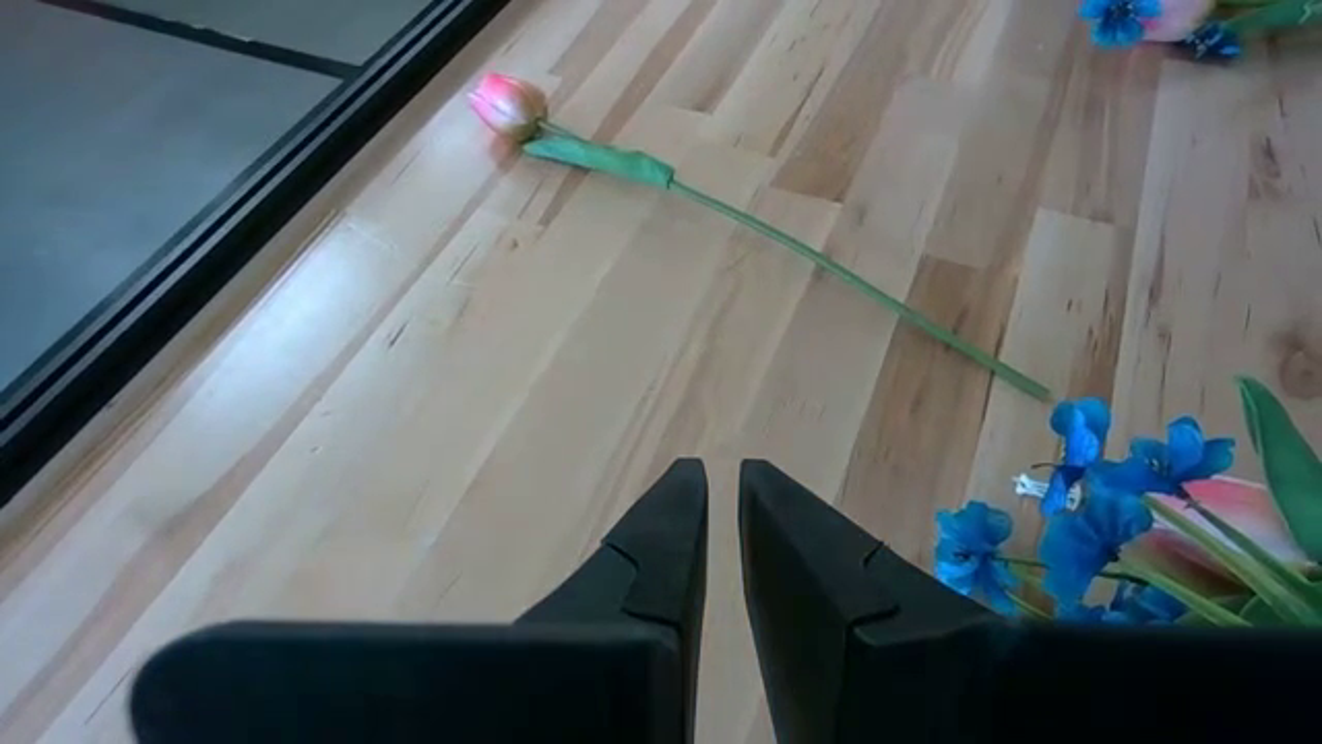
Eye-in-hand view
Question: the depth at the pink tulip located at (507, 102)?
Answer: Around 36.6 cm

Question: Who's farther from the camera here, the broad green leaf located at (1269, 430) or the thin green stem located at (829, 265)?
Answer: The thin green stem

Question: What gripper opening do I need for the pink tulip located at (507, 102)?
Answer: Around 3.9 cm

